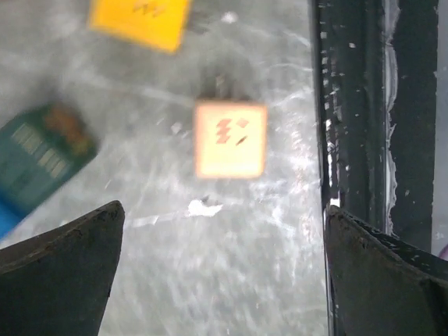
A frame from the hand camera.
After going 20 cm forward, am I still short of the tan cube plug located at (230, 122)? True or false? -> false
